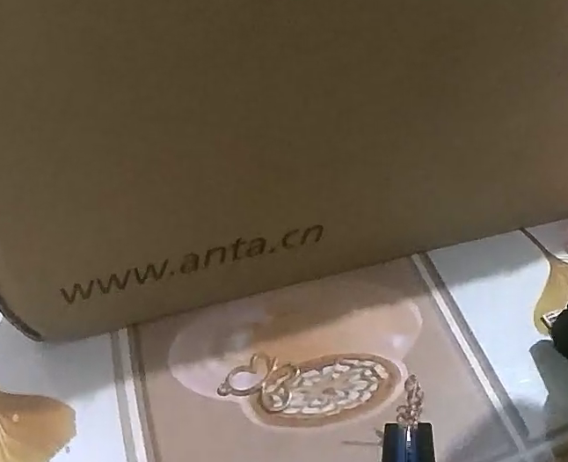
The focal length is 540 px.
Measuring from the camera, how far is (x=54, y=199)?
0.122m

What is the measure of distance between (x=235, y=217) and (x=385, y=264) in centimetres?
6.2

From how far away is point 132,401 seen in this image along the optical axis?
0.145 meters

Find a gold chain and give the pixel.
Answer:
[411, 399]

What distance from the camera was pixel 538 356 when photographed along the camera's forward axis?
15.5cm

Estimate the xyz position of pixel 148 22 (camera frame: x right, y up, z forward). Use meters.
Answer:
(-0.028, 0.041, 0.099)

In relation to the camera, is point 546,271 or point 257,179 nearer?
point 257,179

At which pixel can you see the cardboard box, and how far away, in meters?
(316, 127), 0.131 meters

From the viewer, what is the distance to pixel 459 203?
0.172m

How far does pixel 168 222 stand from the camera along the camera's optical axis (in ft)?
0.455

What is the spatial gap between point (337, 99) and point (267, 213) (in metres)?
0.038

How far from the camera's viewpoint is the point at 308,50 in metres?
0.115

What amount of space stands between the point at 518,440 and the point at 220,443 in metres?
0.084

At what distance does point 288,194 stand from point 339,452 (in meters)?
0.070

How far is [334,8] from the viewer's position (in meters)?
0.108

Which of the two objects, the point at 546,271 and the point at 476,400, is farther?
the point at 546,271

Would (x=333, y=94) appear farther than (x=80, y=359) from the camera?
No

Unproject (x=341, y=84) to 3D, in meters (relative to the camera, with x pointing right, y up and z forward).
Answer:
(0.012, 0.035, 0.124)

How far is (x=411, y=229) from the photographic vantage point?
0.570ft
